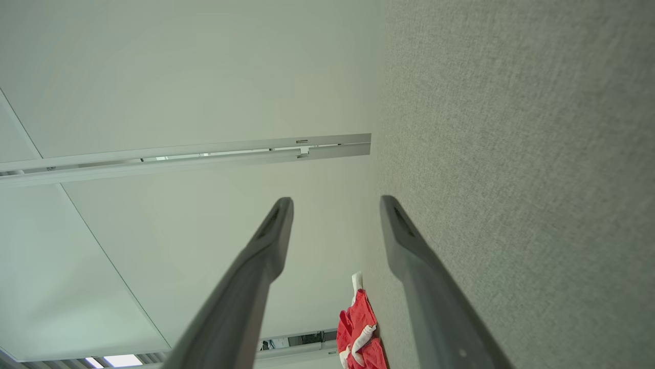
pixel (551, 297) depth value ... 12.1 cm.
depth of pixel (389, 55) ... 30.1 cm.
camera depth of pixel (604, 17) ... 8.7 cm.
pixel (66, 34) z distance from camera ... 58.3 cm.
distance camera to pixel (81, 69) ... 62.6 cm.
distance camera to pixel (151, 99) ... 68.0 cm.
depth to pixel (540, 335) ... 13.0 cm.
